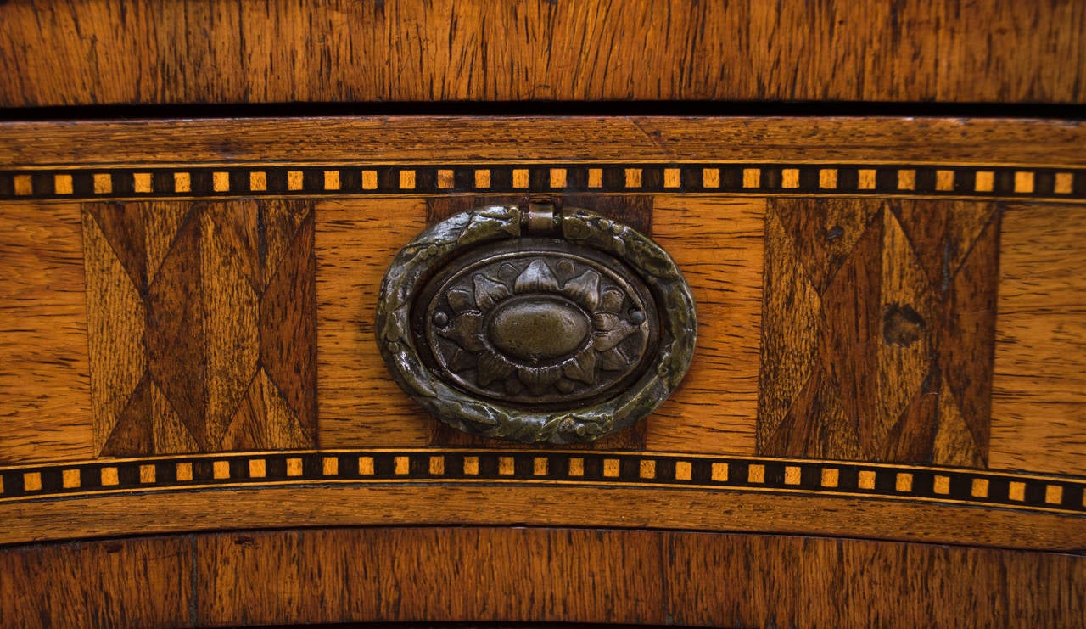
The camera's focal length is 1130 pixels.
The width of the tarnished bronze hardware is 75 mm.
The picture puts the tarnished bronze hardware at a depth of 261 mm.
